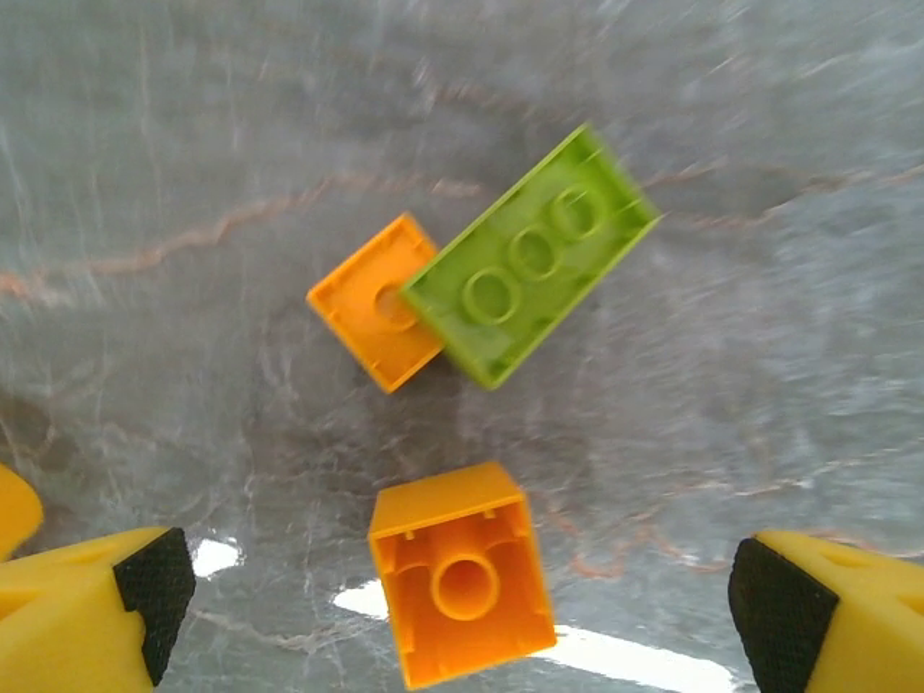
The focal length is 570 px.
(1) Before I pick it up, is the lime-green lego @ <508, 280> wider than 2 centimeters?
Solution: yes
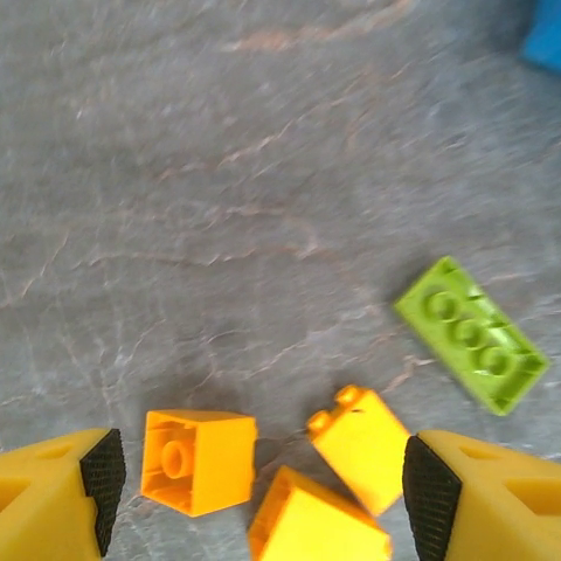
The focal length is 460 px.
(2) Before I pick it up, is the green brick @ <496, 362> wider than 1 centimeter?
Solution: yes
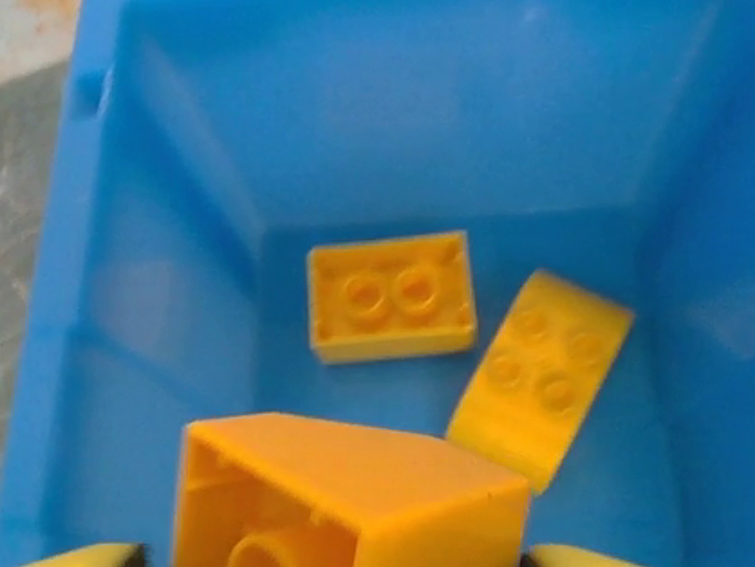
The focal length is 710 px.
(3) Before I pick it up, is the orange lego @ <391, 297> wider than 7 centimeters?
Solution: no
